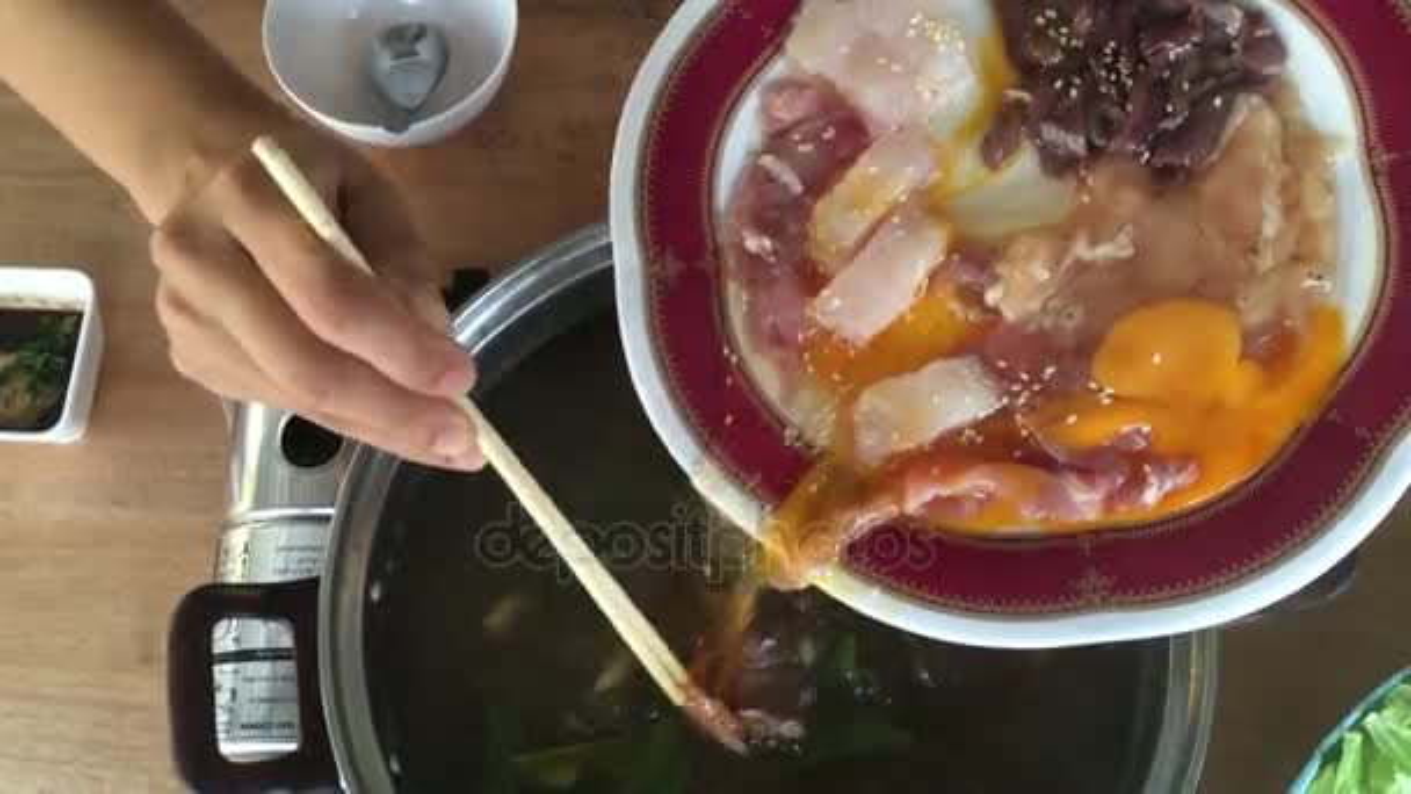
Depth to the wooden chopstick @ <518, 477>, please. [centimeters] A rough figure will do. The wooden chopstick @ <518, 477> has a depth from the camera of 64 centimeters.
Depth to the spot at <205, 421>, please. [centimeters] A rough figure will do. The spot at <205, 421> has a depth from the camera of 80 centimeters.
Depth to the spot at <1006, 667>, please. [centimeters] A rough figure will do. The spot at <1006, 667> has a depth from the camera of 71 centimeters.
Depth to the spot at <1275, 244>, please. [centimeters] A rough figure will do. The spot at <1275, 244> has a depth from the camera of 73 centimeters.
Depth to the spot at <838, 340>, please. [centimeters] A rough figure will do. The spot at <838, 340> has a depth from the camera of 73 centimeters.
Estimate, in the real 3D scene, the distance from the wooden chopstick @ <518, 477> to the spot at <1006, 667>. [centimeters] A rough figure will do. A straight line from the wooden chopstick @ <518, 477> to the spot at <1006, 667> would be 17 centimeters long.
